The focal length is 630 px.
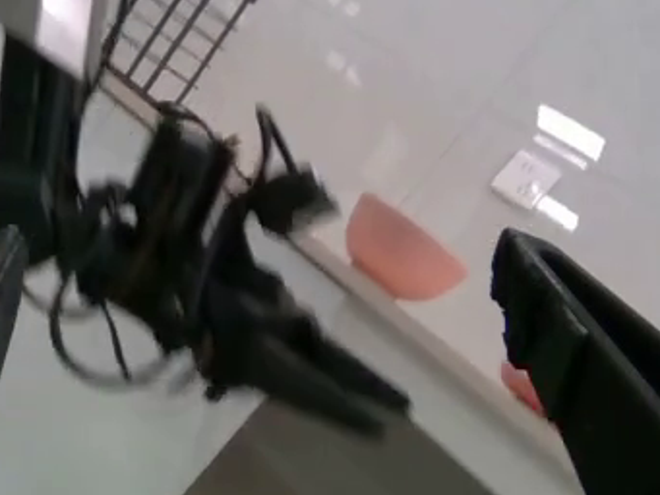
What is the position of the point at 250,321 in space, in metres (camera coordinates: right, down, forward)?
(-0.044, 0.041, 0.339)

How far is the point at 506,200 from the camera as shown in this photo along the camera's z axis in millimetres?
1210

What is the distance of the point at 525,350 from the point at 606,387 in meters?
0.024

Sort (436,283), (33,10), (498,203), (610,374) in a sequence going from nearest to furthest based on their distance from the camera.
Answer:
(610,374) < (33,10) < (436,283) < (498,203)

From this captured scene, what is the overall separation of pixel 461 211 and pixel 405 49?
366mm

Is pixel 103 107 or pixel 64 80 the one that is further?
pixel 103 107

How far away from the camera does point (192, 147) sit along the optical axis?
1.210ft

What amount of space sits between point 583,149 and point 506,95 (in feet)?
0.560

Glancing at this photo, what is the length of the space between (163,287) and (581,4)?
3.755 feet

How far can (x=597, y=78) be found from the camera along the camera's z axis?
3.985 ft

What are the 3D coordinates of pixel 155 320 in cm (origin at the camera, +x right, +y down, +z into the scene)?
(-10.2, 4.3, 35.7)

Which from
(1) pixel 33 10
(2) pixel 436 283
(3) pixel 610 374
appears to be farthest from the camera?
(2) pixel 436 283

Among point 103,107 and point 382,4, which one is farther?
point 382,4

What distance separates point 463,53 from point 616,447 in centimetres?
128.8

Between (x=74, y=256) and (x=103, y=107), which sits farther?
(x=103, y=107)

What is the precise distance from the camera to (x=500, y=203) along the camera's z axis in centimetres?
121.2

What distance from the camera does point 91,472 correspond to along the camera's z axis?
0.682m

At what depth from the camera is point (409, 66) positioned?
132.5 cm

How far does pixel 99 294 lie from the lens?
1.181 feet

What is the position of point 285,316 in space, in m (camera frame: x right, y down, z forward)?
(-0.027, 0.040, 0.361)

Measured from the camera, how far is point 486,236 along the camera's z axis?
1.197 meters

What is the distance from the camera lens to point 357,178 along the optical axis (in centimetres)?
130.0

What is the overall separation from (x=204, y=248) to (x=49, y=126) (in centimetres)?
11.3
